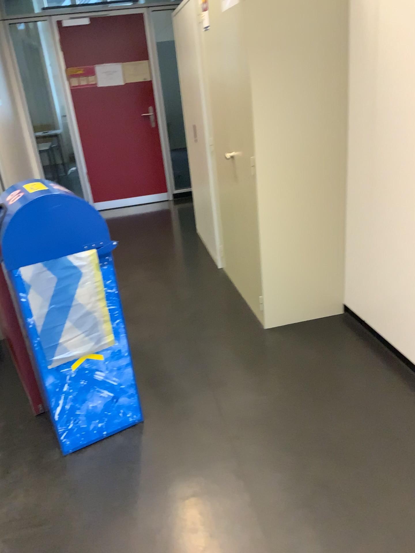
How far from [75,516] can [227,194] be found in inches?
82.5

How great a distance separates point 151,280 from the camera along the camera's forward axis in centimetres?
350

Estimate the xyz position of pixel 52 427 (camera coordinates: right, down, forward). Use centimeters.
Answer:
(-71, 72, 210)

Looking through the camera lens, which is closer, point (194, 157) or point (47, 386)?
point (47, 386)

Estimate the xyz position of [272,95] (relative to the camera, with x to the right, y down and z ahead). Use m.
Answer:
(0.32, -0.85, 2.23)

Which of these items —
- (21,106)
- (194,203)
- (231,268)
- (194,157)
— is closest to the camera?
(231,268)

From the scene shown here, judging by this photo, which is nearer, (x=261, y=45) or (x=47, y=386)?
(x=47, y=386)

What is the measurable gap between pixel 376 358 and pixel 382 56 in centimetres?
142

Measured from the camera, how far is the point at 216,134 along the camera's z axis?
9.99ft

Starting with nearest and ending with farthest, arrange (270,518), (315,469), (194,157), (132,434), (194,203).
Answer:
1. (270,518)
2. (315,469)
3. (132,434)
4. (194,157)
5. (194,203)

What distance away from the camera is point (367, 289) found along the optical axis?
2459 mm

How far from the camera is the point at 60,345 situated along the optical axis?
1.78 m

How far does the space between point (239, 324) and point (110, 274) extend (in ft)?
3.90

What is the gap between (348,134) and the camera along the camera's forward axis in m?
2.38

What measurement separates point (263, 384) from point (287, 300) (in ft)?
2.05

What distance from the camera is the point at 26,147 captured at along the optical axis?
445 cm

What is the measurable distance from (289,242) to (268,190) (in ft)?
1.09

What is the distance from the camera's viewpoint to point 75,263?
1.71 meters

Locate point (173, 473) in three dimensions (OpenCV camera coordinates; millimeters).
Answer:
(-130, 786, 1784)

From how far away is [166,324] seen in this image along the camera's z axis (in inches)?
113

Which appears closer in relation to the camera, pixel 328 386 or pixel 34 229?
pixel 34 229

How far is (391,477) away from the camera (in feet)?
5.44

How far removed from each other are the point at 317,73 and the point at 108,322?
155cm
